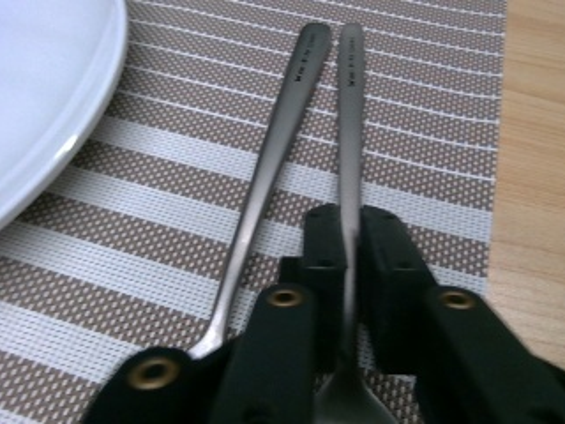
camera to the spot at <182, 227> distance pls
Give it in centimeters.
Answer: 12.1
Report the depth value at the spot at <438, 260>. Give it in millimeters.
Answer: 111
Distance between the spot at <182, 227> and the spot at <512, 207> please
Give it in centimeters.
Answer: 10.6
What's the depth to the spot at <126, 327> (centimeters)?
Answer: 10.8
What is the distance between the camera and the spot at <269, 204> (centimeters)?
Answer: 12.2
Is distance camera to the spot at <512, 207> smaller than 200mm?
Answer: yes
